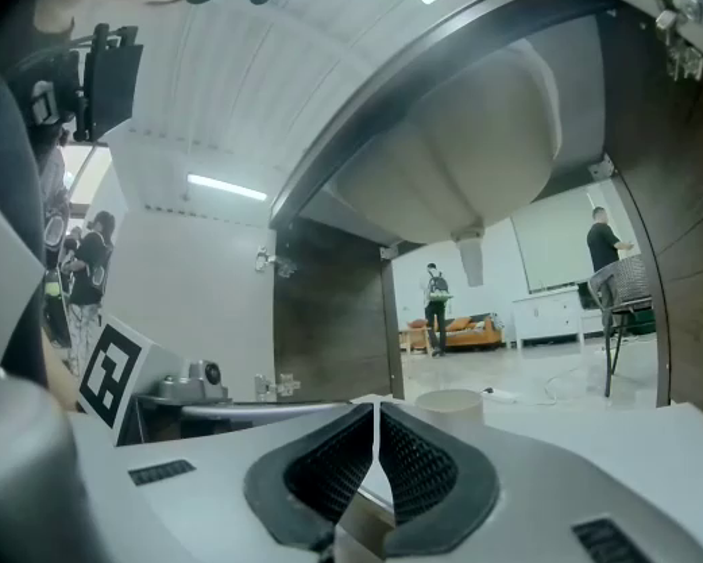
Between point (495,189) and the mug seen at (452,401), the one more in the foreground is the mug seen at (452,401).
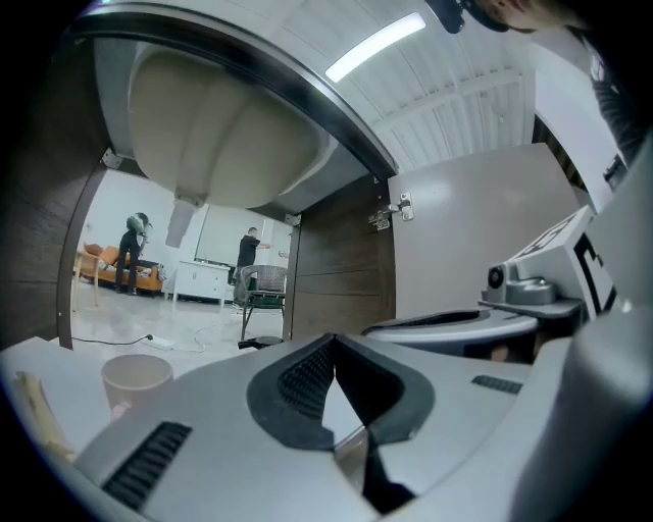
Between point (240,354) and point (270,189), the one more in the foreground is point (270,189).
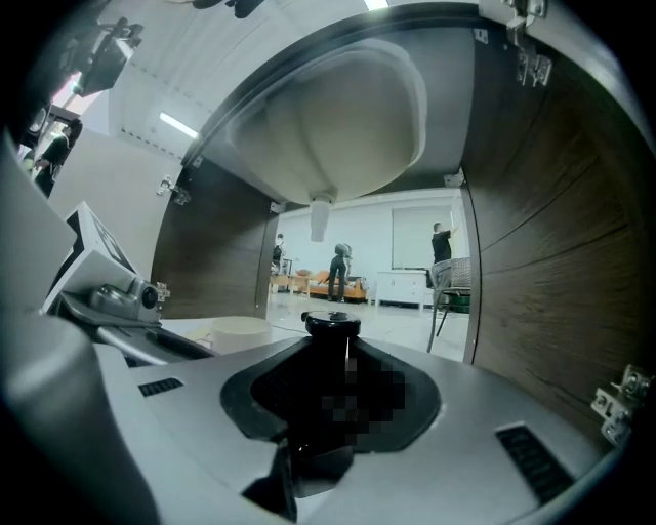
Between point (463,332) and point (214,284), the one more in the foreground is point (214,284).
